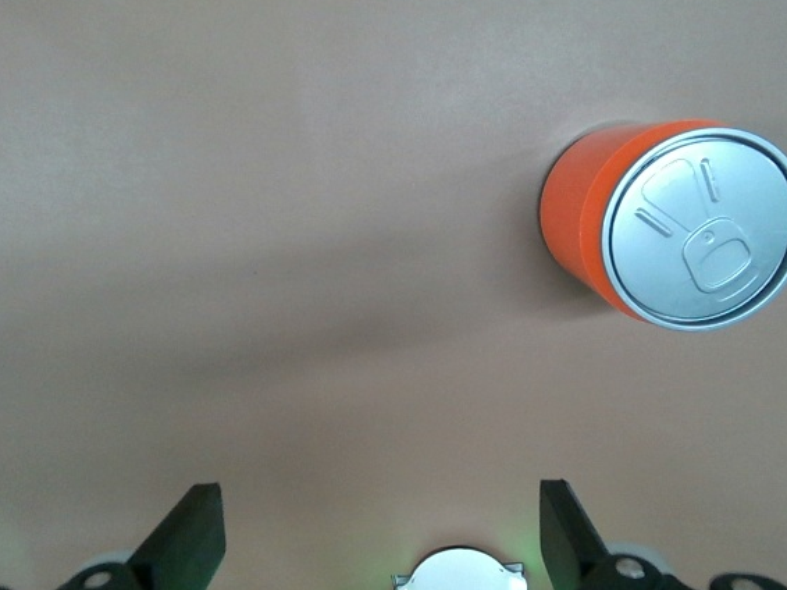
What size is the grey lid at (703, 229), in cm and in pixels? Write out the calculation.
True size ≈ 16.2 cm
Edges: (629, 305), (780, 153)
Size in pixels = sqrt((780 - 629)^2 + (305 - 153)^2) = 214 px
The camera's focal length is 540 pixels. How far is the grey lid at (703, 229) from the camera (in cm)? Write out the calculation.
Distance from the camera = focal length * true size / size in pixels = 540 * 16.2 / 214 = 40.9 cm
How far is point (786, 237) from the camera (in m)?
0.430
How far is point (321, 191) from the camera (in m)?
0.621
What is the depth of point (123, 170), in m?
0.617
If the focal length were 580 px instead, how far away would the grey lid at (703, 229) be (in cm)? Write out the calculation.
Distance from the camera = focal length * true size / size in pixels = 580 * 16.2 / 214 = 43.9 cm
